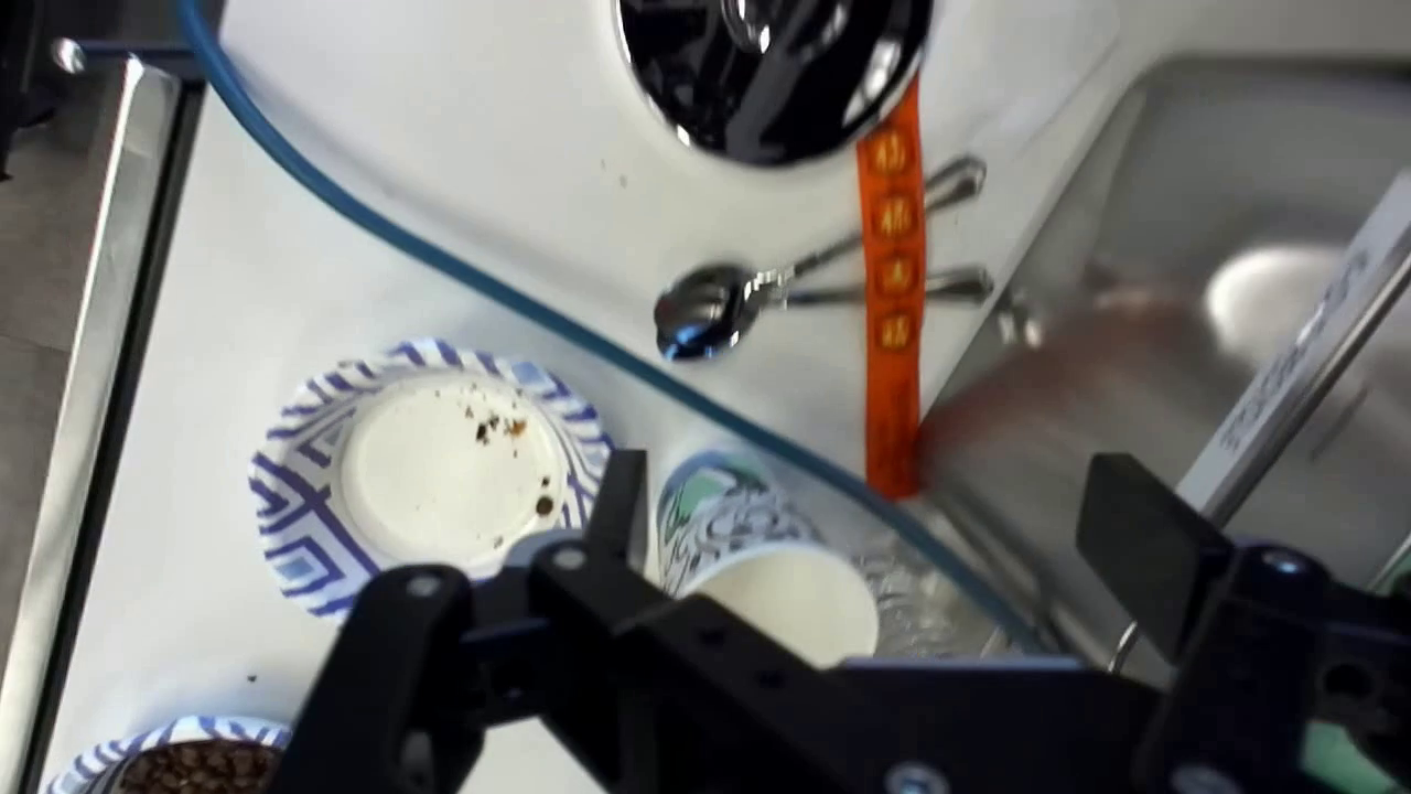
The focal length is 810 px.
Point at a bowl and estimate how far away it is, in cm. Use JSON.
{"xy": [433, 453], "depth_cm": 37.1}
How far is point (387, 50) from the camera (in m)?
0.305
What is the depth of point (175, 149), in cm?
35.4
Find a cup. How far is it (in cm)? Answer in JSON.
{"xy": [746, 555], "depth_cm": 30.4}
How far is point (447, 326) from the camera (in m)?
0.352
